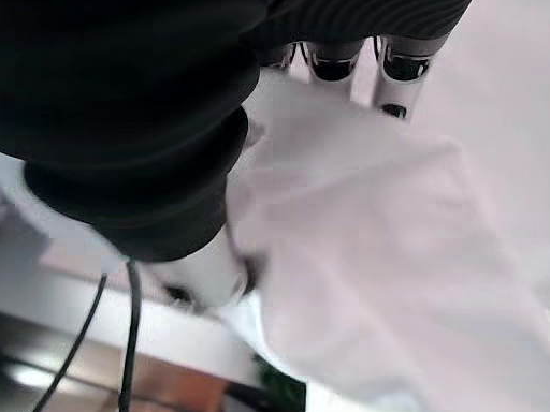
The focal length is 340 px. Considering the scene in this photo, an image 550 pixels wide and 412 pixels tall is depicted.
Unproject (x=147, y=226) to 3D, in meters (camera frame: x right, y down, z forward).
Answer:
(-0.025, 0.004, 0.066)

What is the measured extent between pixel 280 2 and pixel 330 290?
8.1cm

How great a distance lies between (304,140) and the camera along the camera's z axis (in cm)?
10.9

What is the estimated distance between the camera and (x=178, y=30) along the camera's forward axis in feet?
0.139

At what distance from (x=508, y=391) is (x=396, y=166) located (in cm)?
11.3

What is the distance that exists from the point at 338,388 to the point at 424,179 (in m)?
0.076

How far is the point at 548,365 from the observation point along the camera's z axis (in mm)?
128

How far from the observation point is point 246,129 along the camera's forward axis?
2.75 inches

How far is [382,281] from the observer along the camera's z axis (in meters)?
0.123

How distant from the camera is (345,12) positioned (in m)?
0.089

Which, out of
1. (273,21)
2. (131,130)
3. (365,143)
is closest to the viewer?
(131,130)

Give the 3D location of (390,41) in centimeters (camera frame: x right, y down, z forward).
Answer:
(4.0, -5.6, 12.3)

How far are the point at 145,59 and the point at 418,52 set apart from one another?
107 mm

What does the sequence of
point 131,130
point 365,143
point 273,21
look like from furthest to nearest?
point 365,143 → point 273,21 → point 131,130

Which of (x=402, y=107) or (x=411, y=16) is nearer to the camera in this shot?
(x=411, y=16)

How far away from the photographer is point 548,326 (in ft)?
0.415

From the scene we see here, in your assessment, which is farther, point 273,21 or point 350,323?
point 350,323

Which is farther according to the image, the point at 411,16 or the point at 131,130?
the point at 411,16

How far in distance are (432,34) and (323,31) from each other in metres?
0.036

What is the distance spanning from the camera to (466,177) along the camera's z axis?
115mm

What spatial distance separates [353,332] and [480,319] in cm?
5.3

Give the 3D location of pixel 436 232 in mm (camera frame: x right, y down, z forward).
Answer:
(58, 10, 121)

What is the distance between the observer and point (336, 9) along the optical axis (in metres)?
0.087
